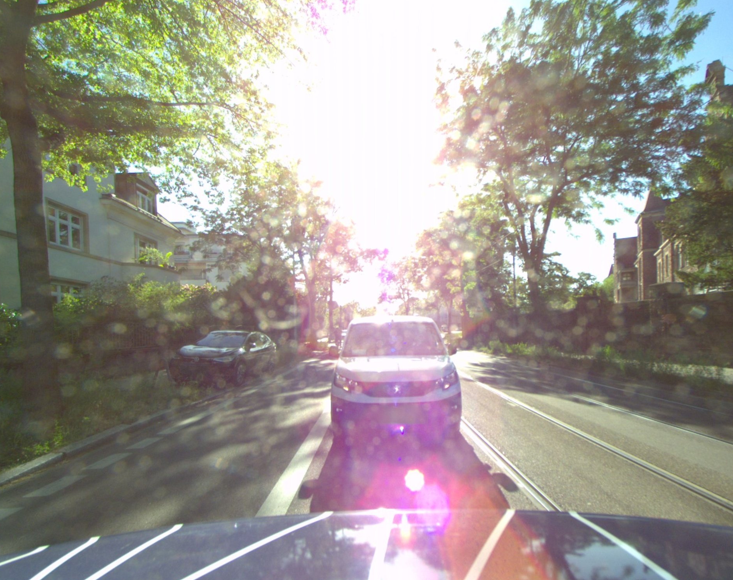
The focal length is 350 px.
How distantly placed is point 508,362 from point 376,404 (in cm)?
1340

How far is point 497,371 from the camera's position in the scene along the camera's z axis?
12633 mm

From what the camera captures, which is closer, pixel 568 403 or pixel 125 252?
pixel 568 403

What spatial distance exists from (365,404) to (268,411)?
4.14 m

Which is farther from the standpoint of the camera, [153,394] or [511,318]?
[511,318]

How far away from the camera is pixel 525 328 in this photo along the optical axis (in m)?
23.8

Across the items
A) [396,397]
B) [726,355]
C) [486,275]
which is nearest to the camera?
[396,397]

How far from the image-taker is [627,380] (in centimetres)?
890

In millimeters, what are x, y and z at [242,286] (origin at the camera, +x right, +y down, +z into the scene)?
(-9527, -109, 28764)

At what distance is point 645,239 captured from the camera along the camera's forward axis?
53.5m

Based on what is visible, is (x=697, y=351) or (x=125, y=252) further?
(x=125, y=252)

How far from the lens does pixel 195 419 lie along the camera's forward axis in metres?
7.19

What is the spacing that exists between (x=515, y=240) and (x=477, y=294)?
1064 inches

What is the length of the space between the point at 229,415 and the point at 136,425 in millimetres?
1608

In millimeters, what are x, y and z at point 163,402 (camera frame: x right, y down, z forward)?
(-4328, 2445, 7736)

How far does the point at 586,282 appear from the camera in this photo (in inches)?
2883

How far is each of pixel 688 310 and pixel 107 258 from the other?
81.7 ft

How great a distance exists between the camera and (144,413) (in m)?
7.10

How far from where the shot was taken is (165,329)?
565 inches

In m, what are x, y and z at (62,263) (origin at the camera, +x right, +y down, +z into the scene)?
(-12.82, -1.02, 16.30)

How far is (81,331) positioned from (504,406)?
11496 millimetres

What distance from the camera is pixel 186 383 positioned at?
9.65 m

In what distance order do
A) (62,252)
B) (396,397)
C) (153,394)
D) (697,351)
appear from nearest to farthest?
(396,397) < (153,394) < (697,351) < (62,252)
